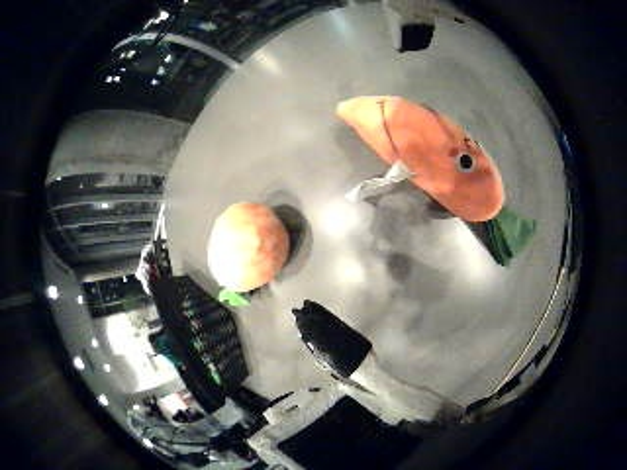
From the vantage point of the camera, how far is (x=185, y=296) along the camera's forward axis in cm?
27.8

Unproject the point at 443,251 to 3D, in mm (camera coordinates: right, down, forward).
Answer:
(125, 19, 108)

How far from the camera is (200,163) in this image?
0.323 metres

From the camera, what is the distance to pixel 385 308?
136 millimetres

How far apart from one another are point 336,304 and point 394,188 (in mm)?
142

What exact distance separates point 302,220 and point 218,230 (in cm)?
9.4

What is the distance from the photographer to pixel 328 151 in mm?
158

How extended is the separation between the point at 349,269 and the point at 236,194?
0.222m

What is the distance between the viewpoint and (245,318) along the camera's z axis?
0.823 ft

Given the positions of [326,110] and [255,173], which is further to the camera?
[255,173]

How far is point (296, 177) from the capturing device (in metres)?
0.180

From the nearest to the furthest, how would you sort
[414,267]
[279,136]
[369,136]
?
[369,136]
[414,267]
[279,136]

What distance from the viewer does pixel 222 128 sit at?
0.273 meters

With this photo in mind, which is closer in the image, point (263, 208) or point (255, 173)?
point (263, 208)

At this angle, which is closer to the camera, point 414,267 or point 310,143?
point 414,267

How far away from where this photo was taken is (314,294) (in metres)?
0.175

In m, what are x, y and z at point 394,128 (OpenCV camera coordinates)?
(0.056, -0.069, 0.077)

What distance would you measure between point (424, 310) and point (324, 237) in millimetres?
135

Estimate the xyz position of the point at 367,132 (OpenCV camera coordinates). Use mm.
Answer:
(44, -78, 97)

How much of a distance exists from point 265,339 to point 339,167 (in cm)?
30.5

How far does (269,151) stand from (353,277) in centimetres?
20.6

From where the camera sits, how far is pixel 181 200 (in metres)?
0.402

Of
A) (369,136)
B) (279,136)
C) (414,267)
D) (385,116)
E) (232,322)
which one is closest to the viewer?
(385,116)
